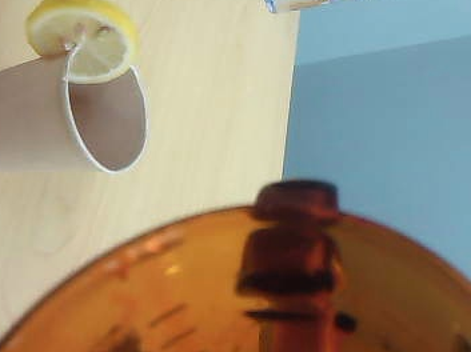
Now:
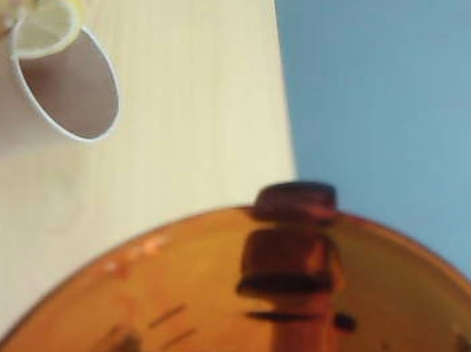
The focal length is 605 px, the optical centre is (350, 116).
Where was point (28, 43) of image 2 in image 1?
[79, 68]
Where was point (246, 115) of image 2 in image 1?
[244, 178]
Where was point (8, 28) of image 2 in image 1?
[66, 51]
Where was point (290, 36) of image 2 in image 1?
[292, 111]
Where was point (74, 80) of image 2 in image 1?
[106, 111]
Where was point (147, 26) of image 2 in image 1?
[174, 74]
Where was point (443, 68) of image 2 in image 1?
[436, 172]
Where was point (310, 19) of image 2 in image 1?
[315, 98]
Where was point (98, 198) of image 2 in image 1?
[91, 231]
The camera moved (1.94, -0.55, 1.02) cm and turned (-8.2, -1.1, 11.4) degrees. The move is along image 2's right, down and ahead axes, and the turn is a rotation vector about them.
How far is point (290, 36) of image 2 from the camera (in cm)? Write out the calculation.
Match in image 1: (292, 111)
Lens distortion: small
Without the rotation = (292, 111) rotated by (8.2, 1.1, -11.4) degrees = (295, 35)
Shift in x = 295 - 290 = 5 px, too small to triangulate
Depth by eye: about 257.6 cm
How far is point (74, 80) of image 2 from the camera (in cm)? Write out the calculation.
Match in image 1: (106, 111)
Lens distortion: small
Without the rotation = (106, 111) rotated by (8.2, 1.1, -11.4) degrees = (113, 72)
Shift in x = 113 - 74 = 39 px
Pixels from centre = 113 - 350 = -237 px
Depth = (focal length * move right - pixels from centre * move ahead) / shift = (605 * 1.94 - (-237) * 1.02) / 39 = (1173.7 - (-241.74)) / 39 = 1415.44 / 39 = 36.3 cm
